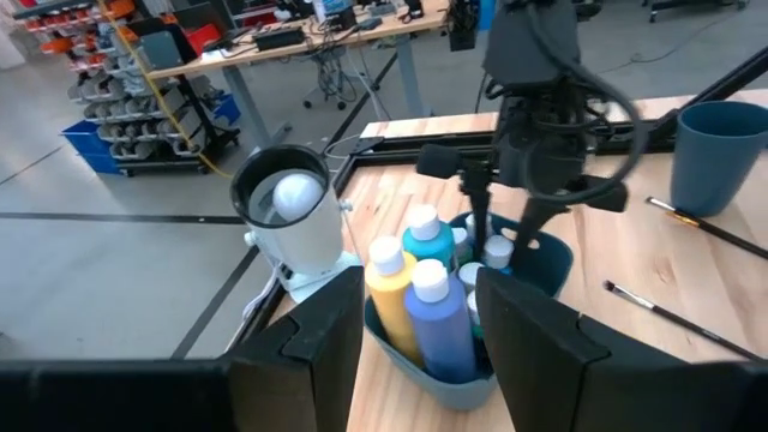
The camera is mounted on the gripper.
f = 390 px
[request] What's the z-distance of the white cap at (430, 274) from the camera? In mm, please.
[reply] 302mm
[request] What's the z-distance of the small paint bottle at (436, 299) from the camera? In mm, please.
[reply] 307mm
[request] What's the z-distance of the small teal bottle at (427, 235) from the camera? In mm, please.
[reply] 356mm
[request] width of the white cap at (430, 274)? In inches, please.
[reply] 1.1in
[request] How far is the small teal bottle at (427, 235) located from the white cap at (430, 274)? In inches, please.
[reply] 2.4in
